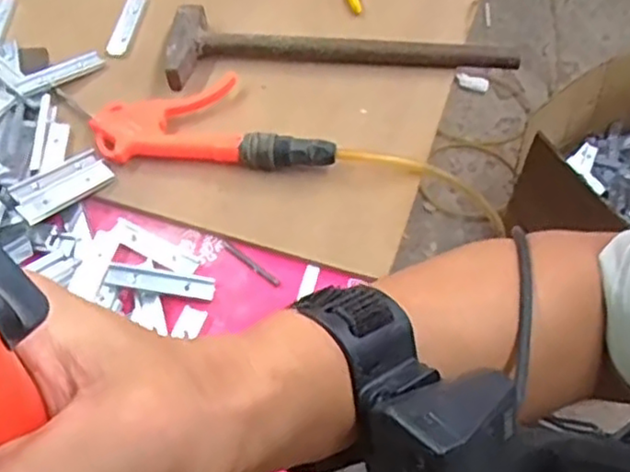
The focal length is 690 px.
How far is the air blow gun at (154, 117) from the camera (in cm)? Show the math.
Edge pixels: (92, 138), (337, 147)
Real size across the line of sight ≈ 20.8 cm
Size in the image = √((337 − 92)² + (147 − 138)²) = 245 px
Distance = focal length × real size ÷ size in the image = 690 × 20.8 ÷ 245 = 58.6 cm
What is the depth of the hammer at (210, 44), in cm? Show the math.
Edge pixels: (166, 79), (519, 57)
Real size across the line of sight ≈ 32.1 cm
Size in the image = √((519 − 166)² + (79 − 57)²) = 354 px
Distance = focal length × real size ÷ size in the image = 690 × 32.1 ÷ 354 = 62.6 cm
